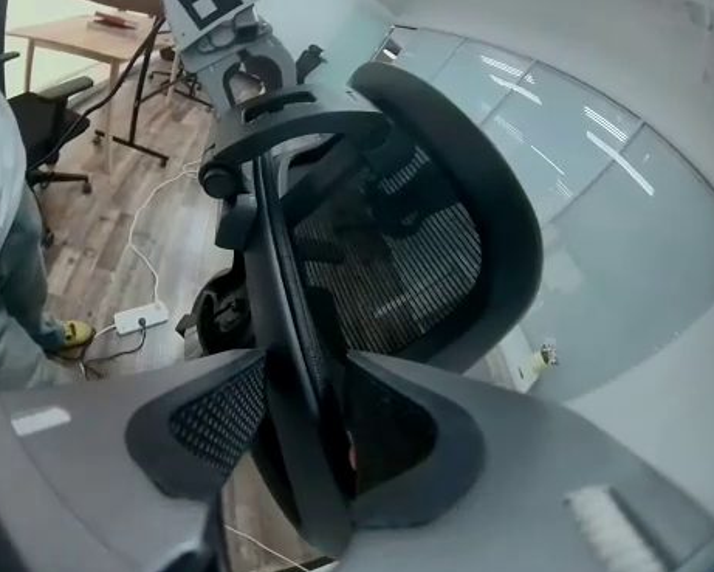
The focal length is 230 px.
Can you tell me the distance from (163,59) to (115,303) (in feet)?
10.701

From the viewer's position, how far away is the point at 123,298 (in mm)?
684

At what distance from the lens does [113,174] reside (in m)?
0.779

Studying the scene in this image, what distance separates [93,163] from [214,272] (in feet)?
3.372

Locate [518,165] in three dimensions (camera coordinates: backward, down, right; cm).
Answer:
(-156.1, -85.9, 129.5)

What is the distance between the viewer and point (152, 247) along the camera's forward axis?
33.48 inches

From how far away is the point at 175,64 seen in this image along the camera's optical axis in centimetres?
101.4

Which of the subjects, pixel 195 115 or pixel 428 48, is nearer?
pixel 195 115

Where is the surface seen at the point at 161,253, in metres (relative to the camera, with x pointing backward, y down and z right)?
(-0.878, -0.123, -0.926)

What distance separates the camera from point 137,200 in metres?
0.853

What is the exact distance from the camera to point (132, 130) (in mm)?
762

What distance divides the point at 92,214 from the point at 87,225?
71mm

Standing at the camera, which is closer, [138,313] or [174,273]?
[138,313]

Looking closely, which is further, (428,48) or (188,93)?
(428,48)

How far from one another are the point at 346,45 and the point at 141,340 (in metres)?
4.773

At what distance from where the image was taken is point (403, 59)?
2.448m

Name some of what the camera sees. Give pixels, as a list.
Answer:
- bar [285, 315]

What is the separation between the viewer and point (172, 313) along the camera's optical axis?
32.44 inches
